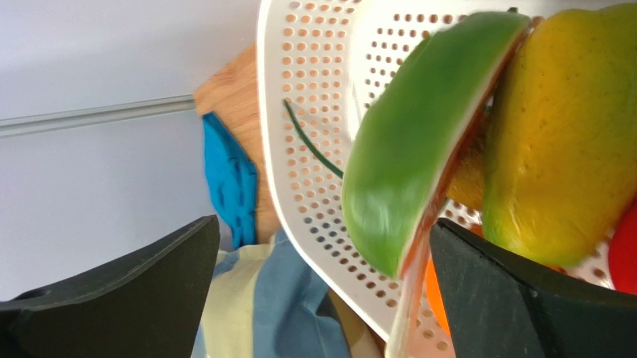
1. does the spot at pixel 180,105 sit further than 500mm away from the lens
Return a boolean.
true
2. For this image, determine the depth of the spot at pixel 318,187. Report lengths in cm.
34.5cm
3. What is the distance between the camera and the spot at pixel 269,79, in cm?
30.5cm
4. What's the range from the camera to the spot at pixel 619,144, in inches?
4.6in
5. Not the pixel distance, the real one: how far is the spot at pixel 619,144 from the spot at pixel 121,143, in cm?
88.3cm
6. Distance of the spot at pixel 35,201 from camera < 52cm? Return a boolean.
false
